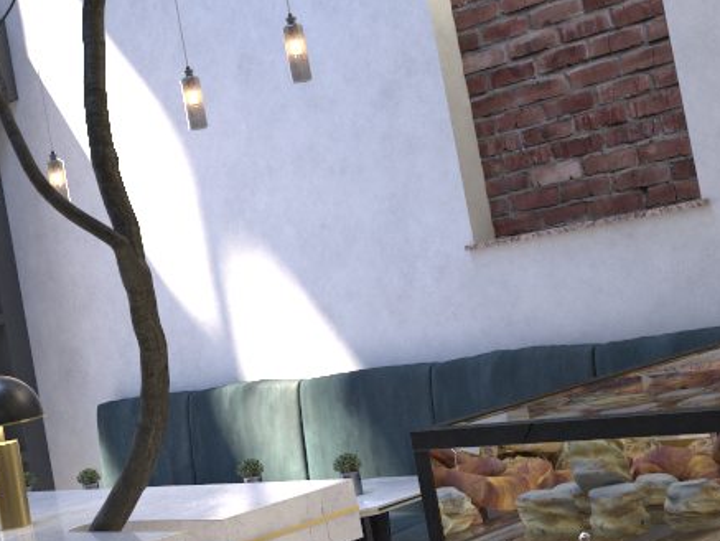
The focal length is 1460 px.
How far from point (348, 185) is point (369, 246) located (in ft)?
1.01

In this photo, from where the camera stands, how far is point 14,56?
28.7ft

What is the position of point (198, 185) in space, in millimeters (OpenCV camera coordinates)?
(-850, -447, 7647)

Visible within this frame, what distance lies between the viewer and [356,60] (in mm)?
6719

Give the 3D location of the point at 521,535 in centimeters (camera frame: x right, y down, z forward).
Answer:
(23, 38, 214)

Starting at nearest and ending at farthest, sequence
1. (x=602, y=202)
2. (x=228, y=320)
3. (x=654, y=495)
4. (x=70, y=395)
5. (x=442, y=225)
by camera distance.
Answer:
(x=654, y=495) < (x=602, y=202) < (x=442, y=225) < (x=228, y=320) < (x=70, y=395)

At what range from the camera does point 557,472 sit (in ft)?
6.82

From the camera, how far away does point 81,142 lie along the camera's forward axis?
8.35 metres

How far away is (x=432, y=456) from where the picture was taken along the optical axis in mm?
2246

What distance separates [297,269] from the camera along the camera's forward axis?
7184 millimetres

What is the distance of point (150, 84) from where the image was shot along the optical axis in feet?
25.7

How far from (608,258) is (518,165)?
0.68m

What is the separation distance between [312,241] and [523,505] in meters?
5.00

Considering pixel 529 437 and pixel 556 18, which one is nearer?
pixel 529 437

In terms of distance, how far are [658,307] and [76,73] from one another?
13.1 ft

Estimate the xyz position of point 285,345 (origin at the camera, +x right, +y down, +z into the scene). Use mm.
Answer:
(-372, 373, 7313)

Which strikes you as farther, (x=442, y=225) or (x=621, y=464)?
(x=442, y=225)

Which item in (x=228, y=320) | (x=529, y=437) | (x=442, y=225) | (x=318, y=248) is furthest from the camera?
(x=228, y=320)

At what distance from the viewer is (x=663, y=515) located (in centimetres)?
196

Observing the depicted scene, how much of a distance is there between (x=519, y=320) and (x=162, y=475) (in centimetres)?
254

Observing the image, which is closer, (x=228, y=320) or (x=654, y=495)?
(x=654, y=495)

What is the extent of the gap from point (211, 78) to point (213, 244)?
868 millimetres

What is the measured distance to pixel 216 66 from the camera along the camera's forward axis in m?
7.43
